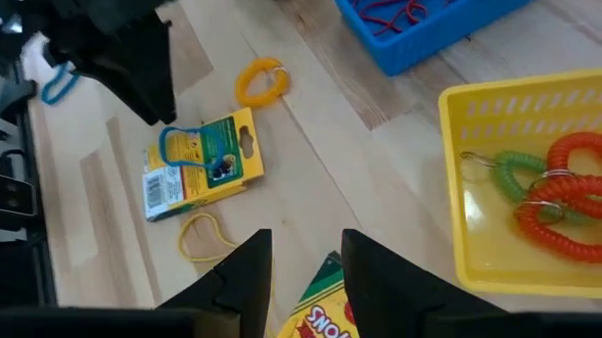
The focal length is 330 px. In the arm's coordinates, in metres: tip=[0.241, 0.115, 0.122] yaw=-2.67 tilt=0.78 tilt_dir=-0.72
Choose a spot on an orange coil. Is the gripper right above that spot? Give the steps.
Orange coil: at (577, 187)
Going straight down, the gripper lands at: (357, 275)
Error right in the image ≈ 0.126 m
Error up in the image ≈ 0.041 m
Image right, in the arm's axes = (cos(yaw), sin(yaw)) = (cos(-2.67), sin(-2.67)) = (-0.891, -0.454)
Image up, in the arm's axes = (-sin(yaw), cos(yaw)) = (0.454, -0.891)
Move = error right × image right + error up × image up = 0.126 × (-0.891, -0.454) + 0.041 × (0.454, -0.891) = (-0.094, -0.094) m
Goal = tip + move = (0.241, 0.115) + (-0.094, -0.094) = (0.147, 0.021) m
Distance to move = √((-0.094)² + (-0.094)²) = 0.133 m
Lined up (within 0.02 m)? 0.133 ≥ 0.02, so no
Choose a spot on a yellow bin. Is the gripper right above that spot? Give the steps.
Yellow bin: at (507, 115)
Going straight down, the gripper lands at: (357, 275)
Error right in the image ≈ 0.101 m
Error up in the image ≈ 0.088 m
Image right, in the arm's axes = (cos(yaw), sin(yaw)) = (cos(-2.67), sin(-2.67)) = (-0.891, -0.454)
Image up, in the arm's axes = (-sin(yaw), cos(yaw)) = (0.454, -0.891)
Move = error right × image right + error up × image up = 0.101 × (-0.891, -0.454) + 0.088 × (0.454, -0.891) = (-0.050, -0.124) m
Goal = tip + move = (0.241, 0.115) + (-0.050, -0.124) = (0.191, -0.009) m
Distance to move = √((-0.050)² + (-0.124)²) = 0.134 m
Lined up (within 0.02 m)? 0.134 ≥ 0.02, so no
